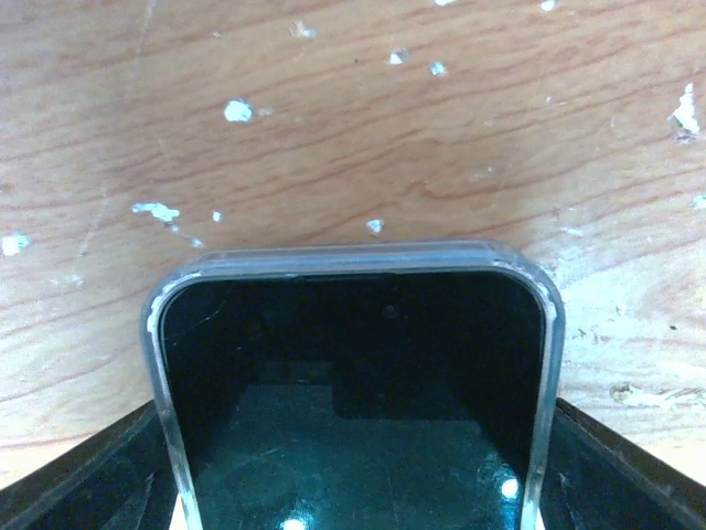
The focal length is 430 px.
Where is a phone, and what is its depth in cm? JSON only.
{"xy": [356, 387], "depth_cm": 8.1}
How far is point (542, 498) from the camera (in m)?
0.082
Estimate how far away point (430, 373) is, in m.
0.080
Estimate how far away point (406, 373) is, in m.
0.080
